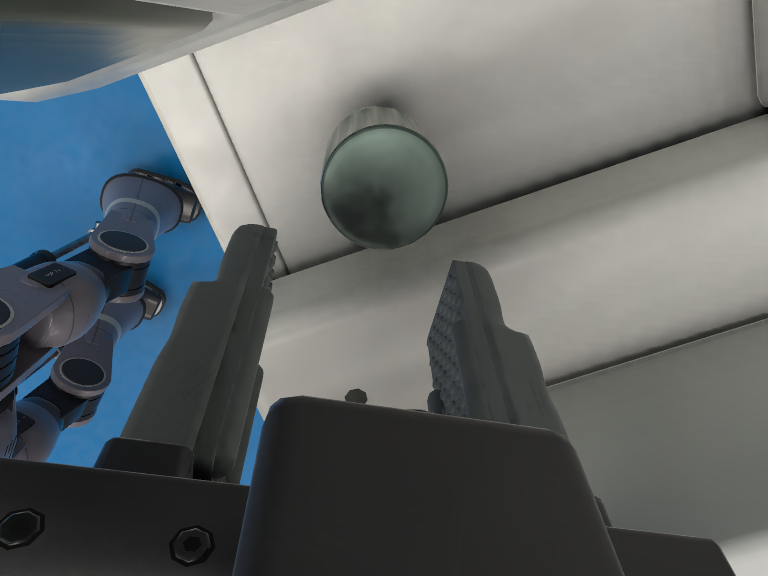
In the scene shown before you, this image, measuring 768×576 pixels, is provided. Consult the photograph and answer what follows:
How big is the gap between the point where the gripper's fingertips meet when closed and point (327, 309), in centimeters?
5.7

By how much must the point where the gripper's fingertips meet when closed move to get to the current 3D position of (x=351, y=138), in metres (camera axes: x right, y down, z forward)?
(-0.001, -0.039, -0.006)

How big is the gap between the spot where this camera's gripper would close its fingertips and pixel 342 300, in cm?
5.7

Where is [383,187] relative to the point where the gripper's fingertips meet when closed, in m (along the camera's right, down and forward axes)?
(0.007, -0.027, 0.000)

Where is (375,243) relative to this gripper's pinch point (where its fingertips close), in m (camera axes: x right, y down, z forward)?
(0.005, -0.012, 0.006)

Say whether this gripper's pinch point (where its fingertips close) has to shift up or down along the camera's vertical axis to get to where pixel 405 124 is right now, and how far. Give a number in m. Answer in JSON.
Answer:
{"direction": "up", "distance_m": 0.045}

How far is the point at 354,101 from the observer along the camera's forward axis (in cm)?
23.4

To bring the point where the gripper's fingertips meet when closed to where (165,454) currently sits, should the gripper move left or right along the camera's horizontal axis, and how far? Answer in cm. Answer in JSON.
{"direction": "left", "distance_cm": 2.4}

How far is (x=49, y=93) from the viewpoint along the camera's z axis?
0.364 ft

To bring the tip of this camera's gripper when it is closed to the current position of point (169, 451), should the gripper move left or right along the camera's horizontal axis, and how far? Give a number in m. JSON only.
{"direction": "left", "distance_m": 0.023}

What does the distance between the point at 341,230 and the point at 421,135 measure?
3.4 centimetres

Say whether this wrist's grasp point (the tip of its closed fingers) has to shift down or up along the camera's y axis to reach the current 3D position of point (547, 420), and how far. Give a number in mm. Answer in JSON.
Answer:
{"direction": "down", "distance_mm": 25}

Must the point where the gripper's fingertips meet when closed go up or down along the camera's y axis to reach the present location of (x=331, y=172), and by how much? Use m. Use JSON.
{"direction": "up", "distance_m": 0.031}

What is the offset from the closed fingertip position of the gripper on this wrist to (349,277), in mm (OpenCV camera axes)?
(-6, -4, 67)

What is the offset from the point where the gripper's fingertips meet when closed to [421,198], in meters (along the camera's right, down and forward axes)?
(0.018, -0.024, 0.002)

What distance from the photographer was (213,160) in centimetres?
23.9

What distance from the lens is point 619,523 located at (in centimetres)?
16.2

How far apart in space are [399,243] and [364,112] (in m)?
0.047

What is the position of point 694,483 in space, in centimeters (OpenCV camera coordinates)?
(8.9, 5.6, 16.6)

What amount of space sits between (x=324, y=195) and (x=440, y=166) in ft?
0.106
